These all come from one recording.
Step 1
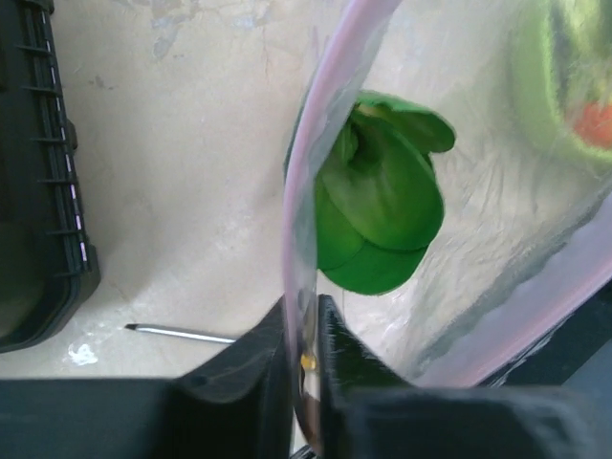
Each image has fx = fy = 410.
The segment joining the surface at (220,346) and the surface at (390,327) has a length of 0.161 m.
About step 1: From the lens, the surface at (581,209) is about 0.443 m away.
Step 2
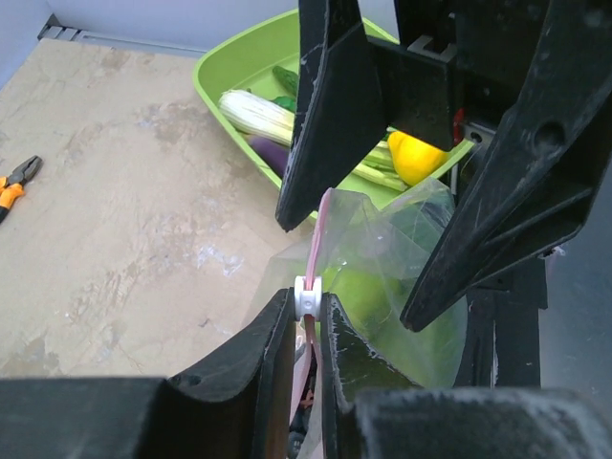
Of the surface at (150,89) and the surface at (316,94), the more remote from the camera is the surface at (150,89).
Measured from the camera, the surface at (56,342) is 0.481 m away.
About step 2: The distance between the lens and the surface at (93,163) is 0.605 m.
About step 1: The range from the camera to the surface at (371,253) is 0.170 m.
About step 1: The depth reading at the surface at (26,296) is 0.219 m.
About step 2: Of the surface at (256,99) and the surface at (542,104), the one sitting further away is the surface at (256,99).
